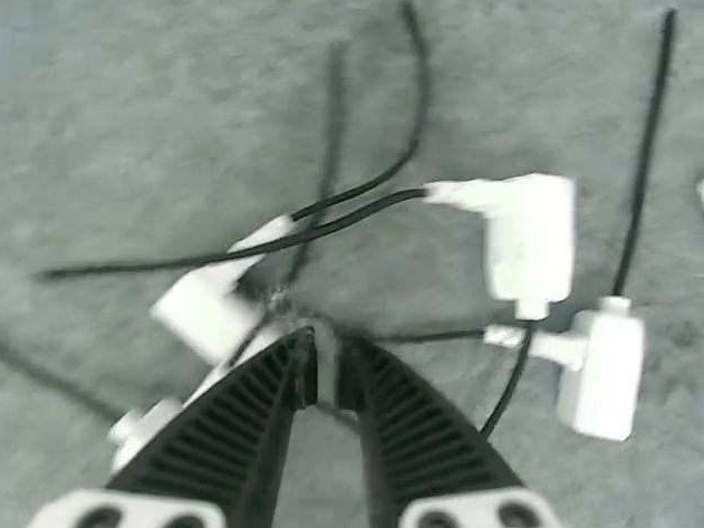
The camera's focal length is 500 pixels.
* **the point at (92, 279) camera depth:** 220 millimeters.
* **viewer distance to the point at (363, 251):** 225 millimeters.
* **distance camera to the point at (482, 133):** 228 millimeters.
* **true distance the point at (363, 251) to the point at (263, 151):** 63 millimeters.
* **distance from camera to the point at (181, 383):** 221 millimeters.
* **depth reading for the point at (363, 363):** 119 millimeters.
* **the point at (263, 151) camera depth:** 224 millimeters.
